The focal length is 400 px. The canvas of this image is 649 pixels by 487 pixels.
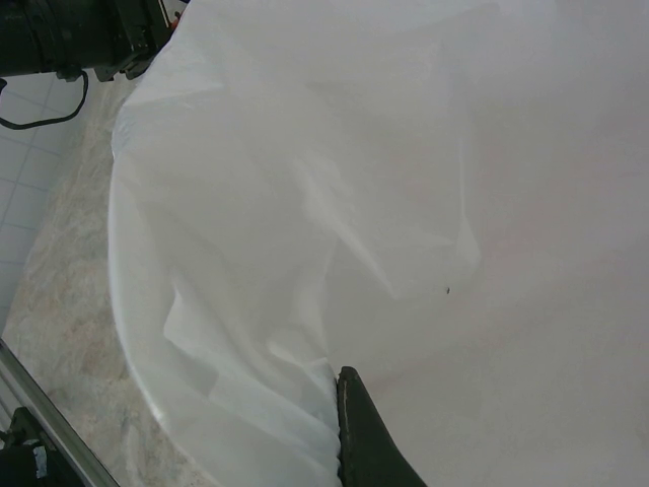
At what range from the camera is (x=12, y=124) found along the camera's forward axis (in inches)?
23.91

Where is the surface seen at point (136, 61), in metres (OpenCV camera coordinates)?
(-0.158, -0.151, 0.324)

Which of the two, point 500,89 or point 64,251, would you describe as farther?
point 64,251

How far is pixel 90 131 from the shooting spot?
594 mm

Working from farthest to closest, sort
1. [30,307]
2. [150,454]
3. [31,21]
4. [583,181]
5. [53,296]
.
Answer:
[30,307]
[53,296]
[150,454]
[31,21]
[583,181]

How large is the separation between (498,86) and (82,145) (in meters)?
0.597

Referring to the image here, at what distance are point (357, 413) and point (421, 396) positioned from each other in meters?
0.199

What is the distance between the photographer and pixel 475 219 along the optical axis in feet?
0.845

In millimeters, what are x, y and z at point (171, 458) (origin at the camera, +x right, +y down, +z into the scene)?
(-145, 198, 365)

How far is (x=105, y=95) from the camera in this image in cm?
58.8

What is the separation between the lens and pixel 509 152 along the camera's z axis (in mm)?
254

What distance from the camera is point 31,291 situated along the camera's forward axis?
604mm

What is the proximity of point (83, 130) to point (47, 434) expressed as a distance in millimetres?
431

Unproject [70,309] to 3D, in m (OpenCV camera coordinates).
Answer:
(-0.344, 0.088, 0.523)

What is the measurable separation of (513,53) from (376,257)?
15.9cm

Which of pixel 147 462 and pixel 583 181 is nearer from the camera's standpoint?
pixel 583 181

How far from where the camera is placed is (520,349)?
0.231 metres

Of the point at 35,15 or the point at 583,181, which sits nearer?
the point at 583,181

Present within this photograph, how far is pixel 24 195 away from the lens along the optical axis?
2.166 ft

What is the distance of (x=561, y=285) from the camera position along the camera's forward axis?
226 mm

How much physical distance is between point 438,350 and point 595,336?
87mm

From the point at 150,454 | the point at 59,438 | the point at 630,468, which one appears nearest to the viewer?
the point at 630,468

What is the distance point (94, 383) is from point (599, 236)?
0.515 meters
